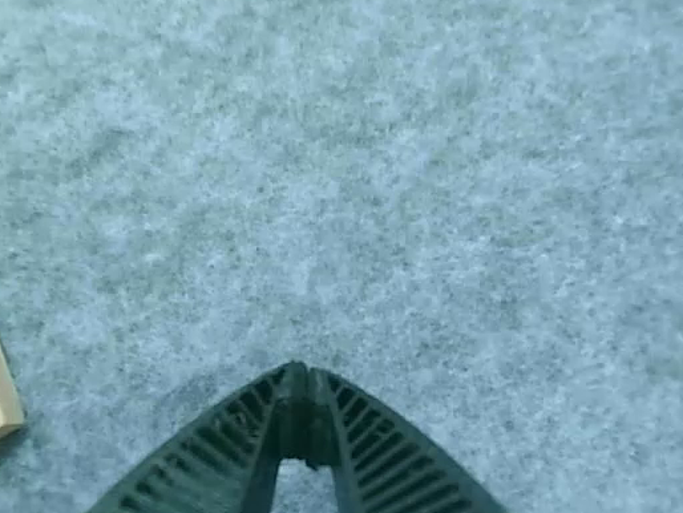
Is the distance from the camera to the spot at pixel (629, 312) smaller than the distance from the camera to the spot at pixel (110, 218)? (Y/N) Y
Is the distance from the camera to the spot at pixel (96, 49) smaller than the distance from the camera to the spot at pixel (514, 277)? (Y/N) N
Need depth of the spot at pixel (343, 298) from the camera. Use inches. Digits only. 5.6
